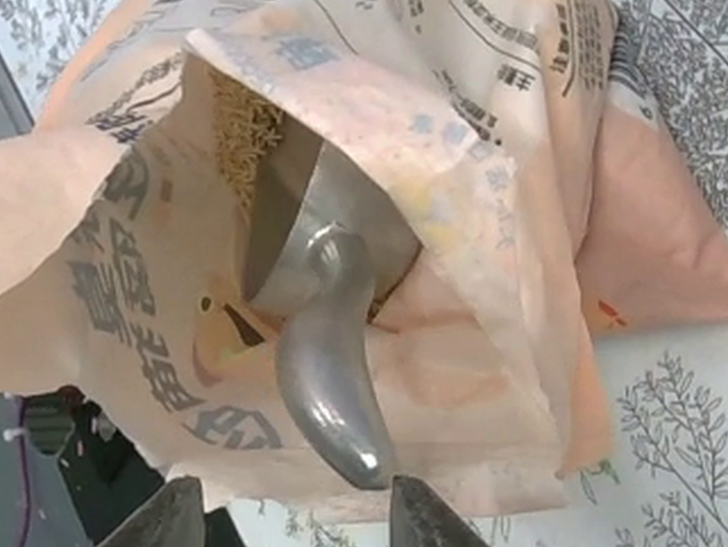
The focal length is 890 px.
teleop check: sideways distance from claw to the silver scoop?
0.8 centimeters right
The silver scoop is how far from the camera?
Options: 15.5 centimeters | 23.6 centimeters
23.6 centimeters
